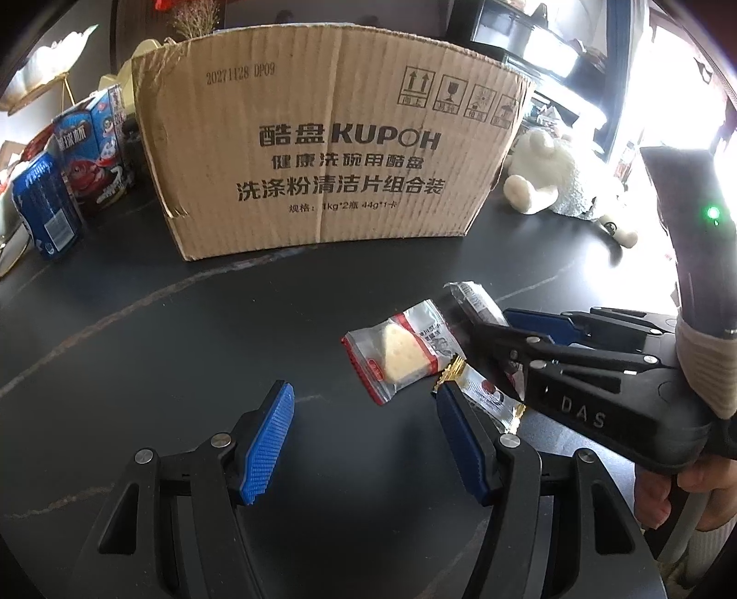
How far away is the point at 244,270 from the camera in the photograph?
18.0 cm

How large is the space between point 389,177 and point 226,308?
0.427ft

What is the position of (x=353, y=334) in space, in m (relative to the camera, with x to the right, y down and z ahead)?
(-0.006, 0.012, 0.157)

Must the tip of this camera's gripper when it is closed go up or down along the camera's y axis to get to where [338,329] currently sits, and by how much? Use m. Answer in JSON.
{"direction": "up", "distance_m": 0.025}

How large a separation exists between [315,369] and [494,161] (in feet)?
0.594

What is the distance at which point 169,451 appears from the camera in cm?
10.7

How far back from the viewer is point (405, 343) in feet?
0.502

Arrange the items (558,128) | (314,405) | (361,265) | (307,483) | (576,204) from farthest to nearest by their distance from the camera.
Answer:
(558,128) → (576,204) → (361,265) → (314,405) → (307,483)

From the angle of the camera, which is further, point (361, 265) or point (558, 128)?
point (558, 128)

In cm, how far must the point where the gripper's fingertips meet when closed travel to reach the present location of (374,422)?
2.2

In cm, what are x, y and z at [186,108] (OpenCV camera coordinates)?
(-8.6, -9.8, 8.9)

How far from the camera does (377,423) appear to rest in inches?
5.37

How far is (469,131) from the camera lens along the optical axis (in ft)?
0.459

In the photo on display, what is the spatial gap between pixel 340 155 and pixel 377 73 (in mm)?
52

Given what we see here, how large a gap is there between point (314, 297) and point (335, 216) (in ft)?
0.184

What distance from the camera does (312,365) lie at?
0.150 metres

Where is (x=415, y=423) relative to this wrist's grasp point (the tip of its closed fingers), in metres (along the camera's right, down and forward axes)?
(0.026, 0.023, 0.008)

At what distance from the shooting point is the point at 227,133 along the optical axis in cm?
11.0

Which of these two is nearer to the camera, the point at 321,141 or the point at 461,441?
the point at 461,441

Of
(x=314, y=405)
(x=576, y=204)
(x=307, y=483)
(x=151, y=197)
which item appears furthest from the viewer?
(x=576, y=204)

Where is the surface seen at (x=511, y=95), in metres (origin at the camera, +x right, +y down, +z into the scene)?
(0.090, -0.134, 0.117)

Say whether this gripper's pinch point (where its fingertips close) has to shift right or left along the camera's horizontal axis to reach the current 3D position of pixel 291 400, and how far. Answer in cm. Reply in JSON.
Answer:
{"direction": "left", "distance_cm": 3.2}

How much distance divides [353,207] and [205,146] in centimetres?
10.2

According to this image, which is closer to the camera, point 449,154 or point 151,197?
point 449,154

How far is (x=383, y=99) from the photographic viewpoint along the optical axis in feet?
0.380

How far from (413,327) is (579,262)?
0.830 feet

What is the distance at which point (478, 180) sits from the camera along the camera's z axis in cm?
17.7
